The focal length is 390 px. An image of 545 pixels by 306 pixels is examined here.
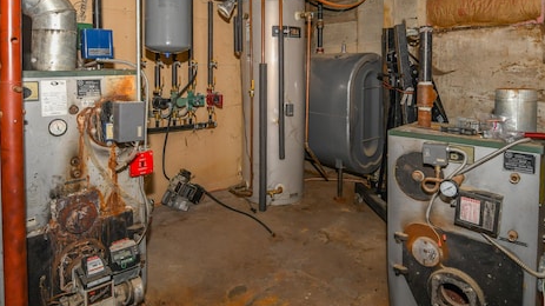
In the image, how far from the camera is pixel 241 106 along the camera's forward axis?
13.6ft

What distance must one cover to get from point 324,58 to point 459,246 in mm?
2587

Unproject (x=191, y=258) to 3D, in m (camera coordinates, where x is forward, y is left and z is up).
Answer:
(2.69, 0.56, -0.72)

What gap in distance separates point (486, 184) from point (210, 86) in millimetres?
2706

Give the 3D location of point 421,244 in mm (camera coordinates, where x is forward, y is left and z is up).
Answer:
(1871, -687, -419)

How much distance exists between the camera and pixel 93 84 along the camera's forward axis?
175cm

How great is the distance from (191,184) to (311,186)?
1327mm

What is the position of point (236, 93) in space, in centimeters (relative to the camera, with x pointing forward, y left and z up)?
(412, 39, 63)

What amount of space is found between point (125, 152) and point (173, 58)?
1.90 metres

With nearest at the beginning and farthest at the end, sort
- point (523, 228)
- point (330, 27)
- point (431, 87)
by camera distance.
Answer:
point (523, 228), point (431, 87), point (330, 27)

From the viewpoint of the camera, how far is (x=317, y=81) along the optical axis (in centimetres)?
387

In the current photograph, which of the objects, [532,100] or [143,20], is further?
[143,20]

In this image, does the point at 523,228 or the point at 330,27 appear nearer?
the point at 523,228

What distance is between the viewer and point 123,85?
1854 mm

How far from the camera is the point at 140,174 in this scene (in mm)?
1906

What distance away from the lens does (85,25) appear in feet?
6.86

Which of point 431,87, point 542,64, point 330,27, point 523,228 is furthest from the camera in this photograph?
point 330,27

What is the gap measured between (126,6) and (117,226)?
85.2 inches

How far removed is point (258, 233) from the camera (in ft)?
10.1

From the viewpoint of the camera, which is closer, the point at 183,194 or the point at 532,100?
the point at 532,100

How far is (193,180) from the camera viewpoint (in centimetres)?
395

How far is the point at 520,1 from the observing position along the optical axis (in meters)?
3.07

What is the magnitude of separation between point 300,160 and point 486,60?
5.86 ft
